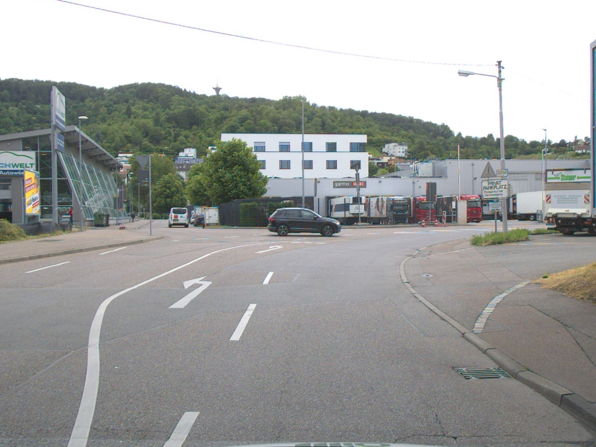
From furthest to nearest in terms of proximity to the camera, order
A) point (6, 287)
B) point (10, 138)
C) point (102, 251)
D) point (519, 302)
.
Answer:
point (10, 138)
point (102, 251)
point (6, 287)
point (519, 302)

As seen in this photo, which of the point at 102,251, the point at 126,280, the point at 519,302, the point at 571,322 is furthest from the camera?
the point at 102,251

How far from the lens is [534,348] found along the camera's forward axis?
676 cm

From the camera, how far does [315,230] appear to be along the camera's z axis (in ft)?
118

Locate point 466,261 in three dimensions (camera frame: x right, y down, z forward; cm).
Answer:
(537, 116, 1909)

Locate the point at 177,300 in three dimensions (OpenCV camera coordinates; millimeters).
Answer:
(-2144, 1307, 10721)

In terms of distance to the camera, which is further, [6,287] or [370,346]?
[6,287]

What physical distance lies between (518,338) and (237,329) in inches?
142

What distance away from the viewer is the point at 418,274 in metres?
15.7

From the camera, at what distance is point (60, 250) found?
21843 mm

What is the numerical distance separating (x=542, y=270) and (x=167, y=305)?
32.9 ft

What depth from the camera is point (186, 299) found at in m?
10.8

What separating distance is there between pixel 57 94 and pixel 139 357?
4233cm

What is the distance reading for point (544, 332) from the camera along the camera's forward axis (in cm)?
753

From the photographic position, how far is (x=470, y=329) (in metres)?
8.05

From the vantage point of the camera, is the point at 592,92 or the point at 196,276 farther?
the point at 196,276

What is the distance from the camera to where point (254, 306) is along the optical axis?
33.3 ft

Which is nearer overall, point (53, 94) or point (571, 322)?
point (571, 322)

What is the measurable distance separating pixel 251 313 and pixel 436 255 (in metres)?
14.6

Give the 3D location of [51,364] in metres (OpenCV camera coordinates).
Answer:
(-2.51, 1.36, 6.17)

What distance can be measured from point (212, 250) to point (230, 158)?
39284 mm

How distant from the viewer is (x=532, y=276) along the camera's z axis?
1432 centimetres

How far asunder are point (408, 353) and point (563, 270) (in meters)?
9.13
